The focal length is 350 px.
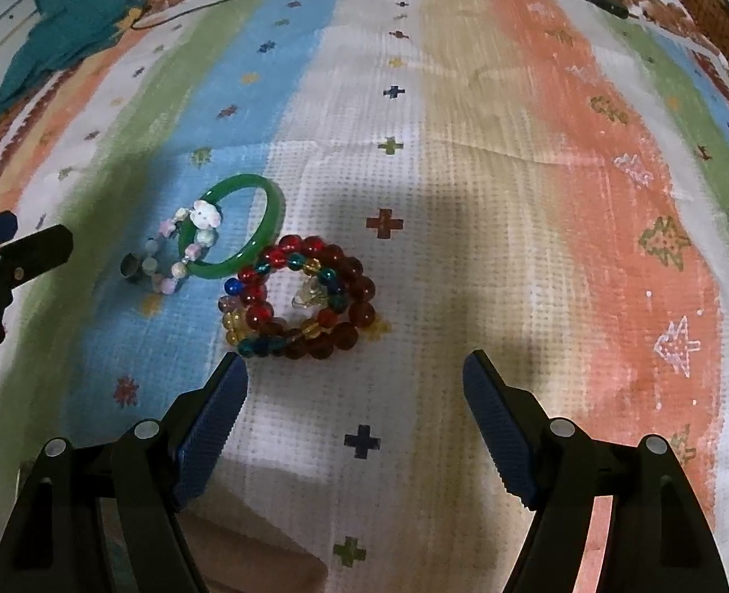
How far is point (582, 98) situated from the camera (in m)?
0.226

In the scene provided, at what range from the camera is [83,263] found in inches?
8.22

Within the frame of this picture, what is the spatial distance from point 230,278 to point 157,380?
0.246 feet

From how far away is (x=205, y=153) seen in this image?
0.776ft

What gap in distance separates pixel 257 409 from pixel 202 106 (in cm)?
26.6

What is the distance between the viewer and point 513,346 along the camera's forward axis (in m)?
0.163

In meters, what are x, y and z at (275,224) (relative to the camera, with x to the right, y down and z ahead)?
(-0.052, -0.041, 0.199)

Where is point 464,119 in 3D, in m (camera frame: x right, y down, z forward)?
(0.071, -0.123, 0.219)

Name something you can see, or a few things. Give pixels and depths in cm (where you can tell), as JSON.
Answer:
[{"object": "striped cloth", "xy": [477, 137], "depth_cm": 21.1}, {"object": "glossy red bead bracelets", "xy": [304, 298]}]

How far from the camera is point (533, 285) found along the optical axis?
17.2 centimetres

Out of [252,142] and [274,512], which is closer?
[274,512]

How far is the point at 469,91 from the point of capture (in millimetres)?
235

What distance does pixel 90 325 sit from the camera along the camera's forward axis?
0.619 ft

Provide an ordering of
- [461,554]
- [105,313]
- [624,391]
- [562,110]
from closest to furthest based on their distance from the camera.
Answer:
[461,554] < [624,391] < [105,313] < [562,110]

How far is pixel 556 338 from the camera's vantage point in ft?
0.530

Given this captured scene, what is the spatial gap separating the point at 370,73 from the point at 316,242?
168 mm

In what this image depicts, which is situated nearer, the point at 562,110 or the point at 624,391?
the point at 624,391

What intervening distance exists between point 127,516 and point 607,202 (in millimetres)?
267
